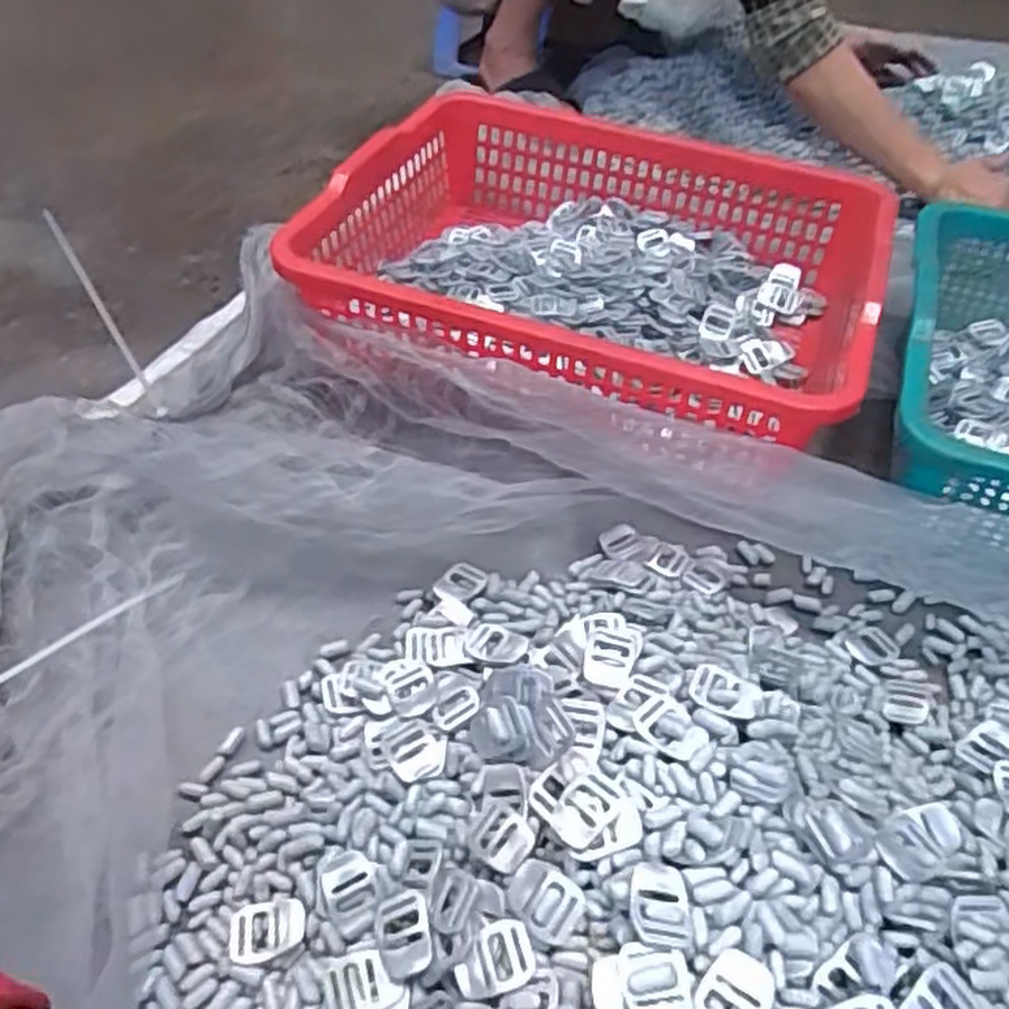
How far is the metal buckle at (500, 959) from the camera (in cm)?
41.2
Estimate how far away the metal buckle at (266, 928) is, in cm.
45.3
